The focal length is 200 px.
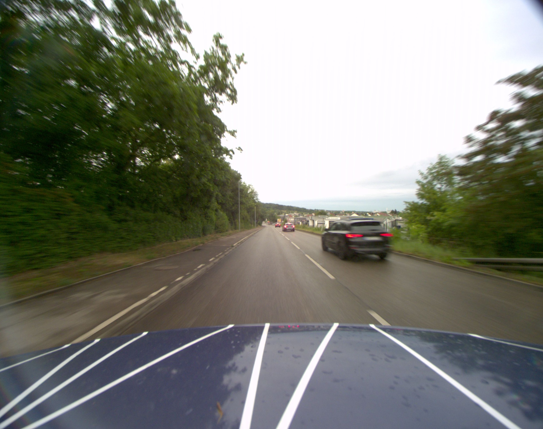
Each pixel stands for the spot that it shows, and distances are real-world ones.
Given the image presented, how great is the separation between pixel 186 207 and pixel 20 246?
12548 millimetres

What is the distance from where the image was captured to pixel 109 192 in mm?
8805

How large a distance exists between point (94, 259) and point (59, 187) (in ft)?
8.97

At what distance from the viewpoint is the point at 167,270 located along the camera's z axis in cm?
710

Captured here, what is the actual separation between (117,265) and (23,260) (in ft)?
7.24

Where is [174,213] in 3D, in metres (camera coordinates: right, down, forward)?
(-7.60, -0.04, 15.72)

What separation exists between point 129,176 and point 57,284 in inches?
321

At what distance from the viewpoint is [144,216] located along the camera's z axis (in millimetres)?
11017

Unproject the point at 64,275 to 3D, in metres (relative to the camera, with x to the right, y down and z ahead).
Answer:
(-5.84, 1.73, 5.55)

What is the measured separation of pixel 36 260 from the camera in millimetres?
5484

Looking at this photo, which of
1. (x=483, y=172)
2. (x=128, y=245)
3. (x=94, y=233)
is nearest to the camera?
(x=483, y=172)

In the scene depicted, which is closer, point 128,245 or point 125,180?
point 128,245

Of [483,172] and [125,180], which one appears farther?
[125,180]

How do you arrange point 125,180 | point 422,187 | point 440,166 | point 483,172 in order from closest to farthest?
point 483,172 < point 125,180 < point 440,166 < point 422,187

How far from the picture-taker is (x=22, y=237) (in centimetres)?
515

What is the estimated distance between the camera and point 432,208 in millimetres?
15457

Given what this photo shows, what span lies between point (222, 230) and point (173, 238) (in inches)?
485

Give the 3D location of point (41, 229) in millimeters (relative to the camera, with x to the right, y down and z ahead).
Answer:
(-6484, 419, 5565)

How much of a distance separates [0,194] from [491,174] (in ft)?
41.4

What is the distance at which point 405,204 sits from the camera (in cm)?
1837

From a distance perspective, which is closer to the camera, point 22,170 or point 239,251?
point 22,170

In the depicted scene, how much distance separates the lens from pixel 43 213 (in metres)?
5.58

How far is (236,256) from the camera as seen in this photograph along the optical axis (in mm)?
10380
